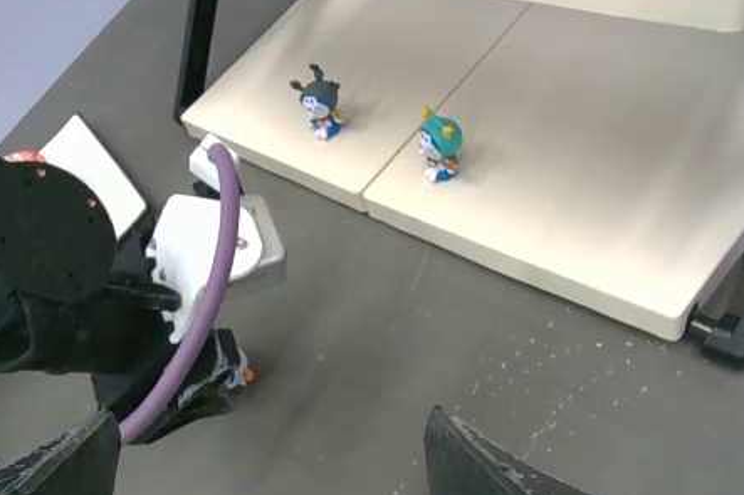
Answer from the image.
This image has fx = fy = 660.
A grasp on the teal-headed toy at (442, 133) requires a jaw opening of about 28 mm.
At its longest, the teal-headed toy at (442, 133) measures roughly 45 mm.
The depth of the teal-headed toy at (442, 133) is 429 mm.
